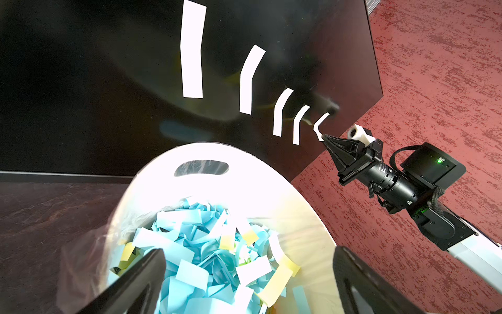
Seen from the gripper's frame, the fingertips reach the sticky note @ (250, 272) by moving 1 millimetre to the right, 132 millimetres down and 72 millimetres forward.
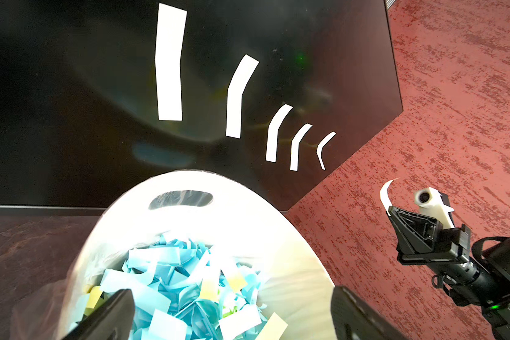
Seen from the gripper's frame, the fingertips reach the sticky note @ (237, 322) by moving 5 millimetres to the right, 140 millimetres down and 71 millimetres forward.
